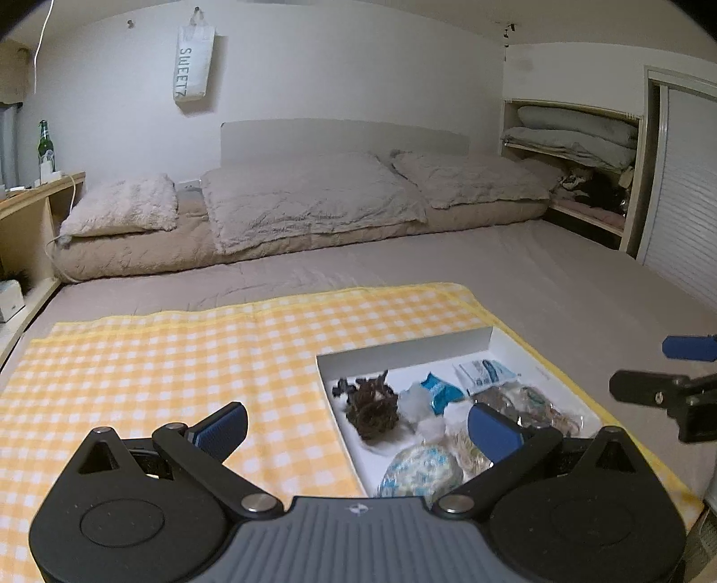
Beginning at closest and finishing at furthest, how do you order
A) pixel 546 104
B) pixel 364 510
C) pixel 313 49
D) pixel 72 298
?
pixel 364 510, pixel 72 298, pixel 313 49, pixel 546 104

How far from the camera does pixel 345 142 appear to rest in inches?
47.99

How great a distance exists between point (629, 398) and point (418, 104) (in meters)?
1.52

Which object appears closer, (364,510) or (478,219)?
(364,510)

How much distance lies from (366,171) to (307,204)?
0.978ft

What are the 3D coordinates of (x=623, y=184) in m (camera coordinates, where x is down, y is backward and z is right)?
(-0.582, -0.945, 1.068)

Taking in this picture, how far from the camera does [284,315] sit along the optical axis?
0.64 m

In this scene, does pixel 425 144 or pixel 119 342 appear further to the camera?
pixel 425 144

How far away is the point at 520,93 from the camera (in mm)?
1247

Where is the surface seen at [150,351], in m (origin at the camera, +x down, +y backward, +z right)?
(0.040, -0.518, -0.374)

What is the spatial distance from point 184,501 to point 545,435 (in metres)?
0.10

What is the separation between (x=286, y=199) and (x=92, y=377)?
740 mm

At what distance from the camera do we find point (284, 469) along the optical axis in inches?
13.92

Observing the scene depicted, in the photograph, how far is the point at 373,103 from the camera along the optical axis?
1169mm

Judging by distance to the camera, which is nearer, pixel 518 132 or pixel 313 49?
pixel 313 49

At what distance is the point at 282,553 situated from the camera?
0.154 ft

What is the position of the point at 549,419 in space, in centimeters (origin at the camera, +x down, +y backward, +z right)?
(11.8, -37.8, 24.9)

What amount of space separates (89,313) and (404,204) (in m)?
0.99

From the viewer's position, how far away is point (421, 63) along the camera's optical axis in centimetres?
112.7

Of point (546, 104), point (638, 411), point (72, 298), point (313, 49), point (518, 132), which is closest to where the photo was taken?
point (638, 411)

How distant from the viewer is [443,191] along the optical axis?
114.2cm

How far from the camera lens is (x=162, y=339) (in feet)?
1.81

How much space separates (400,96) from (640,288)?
47.44 inches
